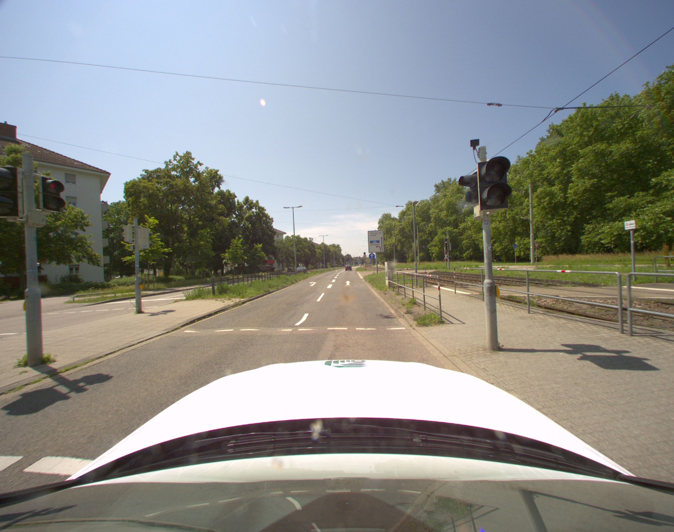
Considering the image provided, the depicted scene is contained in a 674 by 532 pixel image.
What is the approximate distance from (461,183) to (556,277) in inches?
517

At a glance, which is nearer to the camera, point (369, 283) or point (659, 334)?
point (659, 334)

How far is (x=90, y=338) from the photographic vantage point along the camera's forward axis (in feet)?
17.6

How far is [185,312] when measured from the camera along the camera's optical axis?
8.24 m

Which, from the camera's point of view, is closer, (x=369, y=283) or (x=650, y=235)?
(x=369, y=283)

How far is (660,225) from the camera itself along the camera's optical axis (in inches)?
1001

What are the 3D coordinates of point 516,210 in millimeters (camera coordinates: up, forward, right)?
(9177, 43608, 30270)

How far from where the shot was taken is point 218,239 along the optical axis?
42.3 meters

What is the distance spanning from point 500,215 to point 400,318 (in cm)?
4913

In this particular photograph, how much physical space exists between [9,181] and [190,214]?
35.3 m

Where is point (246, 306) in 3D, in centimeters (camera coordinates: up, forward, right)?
(-162, 995, -376)

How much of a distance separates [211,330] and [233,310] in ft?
8.70

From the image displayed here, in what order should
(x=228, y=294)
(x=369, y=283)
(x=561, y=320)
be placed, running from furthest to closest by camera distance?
(x=369, y=283) > (x=228, y=294) > (x=561, y=320)

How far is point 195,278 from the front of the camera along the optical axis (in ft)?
112

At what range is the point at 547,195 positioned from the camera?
1409 inches

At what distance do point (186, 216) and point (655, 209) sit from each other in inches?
2175

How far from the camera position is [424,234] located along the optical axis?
7899cm

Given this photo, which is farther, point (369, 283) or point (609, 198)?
point (609, 198)

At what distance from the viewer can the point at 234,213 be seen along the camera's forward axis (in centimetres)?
4592

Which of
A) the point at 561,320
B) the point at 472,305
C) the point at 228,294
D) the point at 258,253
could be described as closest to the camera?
the point at 561,320

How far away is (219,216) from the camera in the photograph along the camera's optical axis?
37.0 metres

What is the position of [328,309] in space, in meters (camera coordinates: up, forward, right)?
(-1.52, 8.72, -0.45)

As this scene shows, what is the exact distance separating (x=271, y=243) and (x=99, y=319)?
50.4 meters
